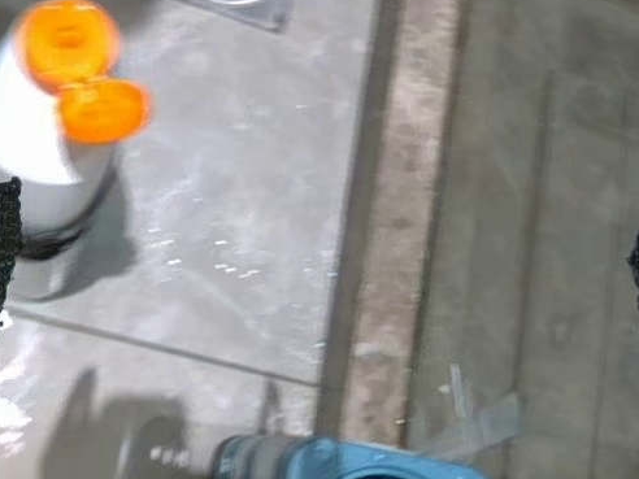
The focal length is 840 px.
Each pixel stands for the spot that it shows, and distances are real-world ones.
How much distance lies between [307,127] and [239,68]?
0.205 ft

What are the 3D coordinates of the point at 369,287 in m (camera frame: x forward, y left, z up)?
(0.534, -0.031, -0.030)

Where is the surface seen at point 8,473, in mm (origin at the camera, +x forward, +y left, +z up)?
(473, 182, -137)

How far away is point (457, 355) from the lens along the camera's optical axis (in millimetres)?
534

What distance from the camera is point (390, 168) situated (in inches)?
21.89

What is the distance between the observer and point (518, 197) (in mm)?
617

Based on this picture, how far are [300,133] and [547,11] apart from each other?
222 millimetres

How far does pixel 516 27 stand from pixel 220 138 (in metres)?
0.244

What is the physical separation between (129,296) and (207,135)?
12.2 centimetres

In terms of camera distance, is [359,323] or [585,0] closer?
[359,323]

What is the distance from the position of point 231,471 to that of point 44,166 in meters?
0.215

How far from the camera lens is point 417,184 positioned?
55.8cm

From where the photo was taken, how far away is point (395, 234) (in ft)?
1.793

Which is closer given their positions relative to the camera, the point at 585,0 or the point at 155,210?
the point at 155,210

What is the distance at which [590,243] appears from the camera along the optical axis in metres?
0.627

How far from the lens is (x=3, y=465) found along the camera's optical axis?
0.473 m

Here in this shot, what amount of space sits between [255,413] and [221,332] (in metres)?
0.056

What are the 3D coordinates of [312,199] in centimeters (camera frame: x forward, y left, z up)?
(57.9, 0.6, 2.8)

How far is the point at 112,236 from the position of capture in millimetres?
527

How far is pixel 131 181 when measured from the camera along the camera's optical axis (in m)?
0.538
